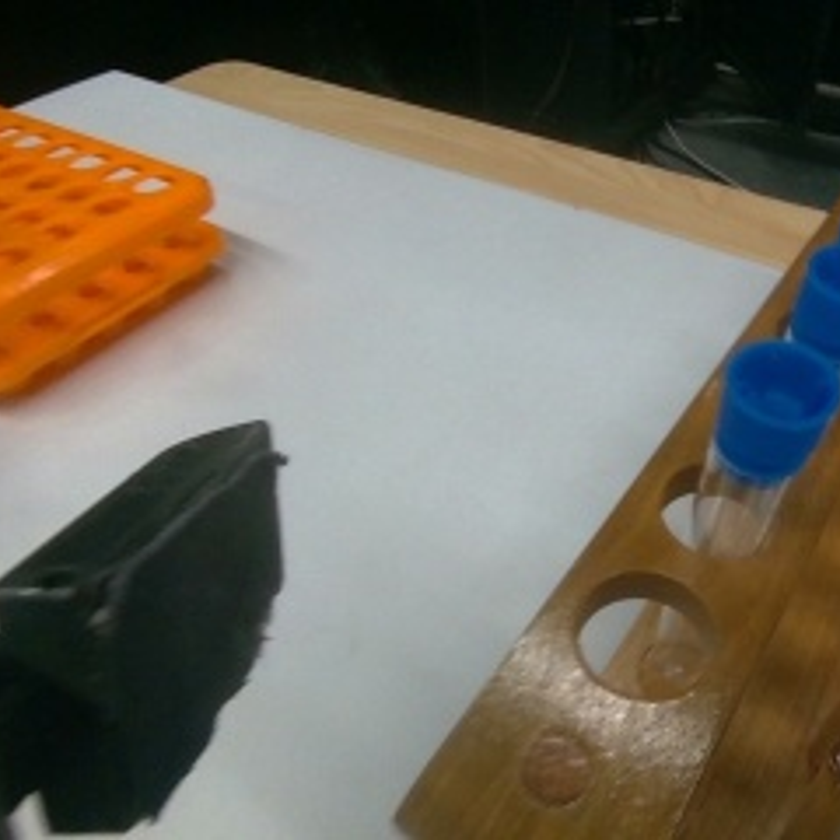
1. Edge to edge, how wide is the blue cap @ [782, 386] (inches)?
0.5 in
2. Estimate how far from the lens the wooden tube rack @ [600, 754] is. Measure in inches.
4.3 in
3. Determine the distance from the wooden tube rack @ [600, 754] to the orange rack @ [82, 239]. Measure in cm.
28.4 cm
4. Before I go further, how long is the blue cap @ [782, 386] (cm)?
2.1 cm
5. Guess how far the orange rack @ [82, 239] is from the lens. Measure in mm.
293 mm
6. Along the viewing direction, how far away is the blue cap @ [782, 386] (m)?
0.111 m
